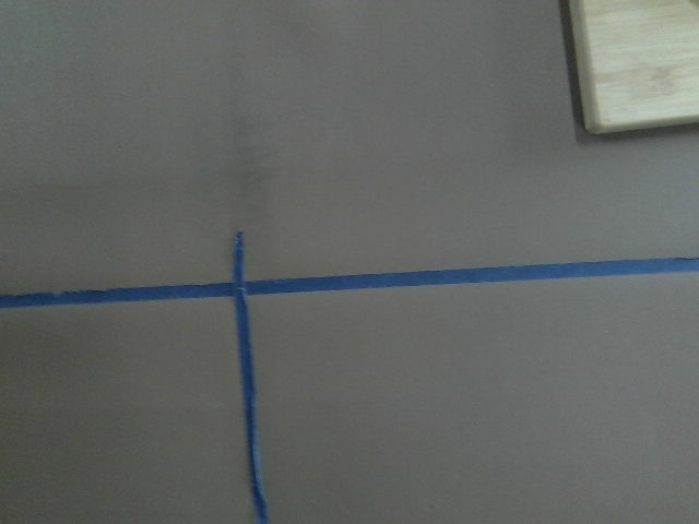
Taking depth into account, what's the distance between the surface at (442, 349) and the surface at (659, 127) (cm)? Digits only.
20.6

How far into the scene is the surface at (480, 457), counting from the camera (cm)? Digits only.
34.6

What's the camera's distance to the surface at (251, 436) (cm)? Digits only.
35.6

Need depth of the surface at (347, 317) from the camera. Answer in cm. Digits only.
35.1

Let me check the distance from the surface at (347, 317) to the surface at (358, 86). Answer in cm. Digits only.
15.9

Let me check the distance from the surface at (480, 457) to the surface at (251, 436). Answer in cm. Digits only.
15.8

What's the camera's distance to the surface at (416, 457) (cm)? Digits only.
34.9

how far away is the surface at (659, 127) from the camera in this shot
Answer in cm. Digits only.
33.5

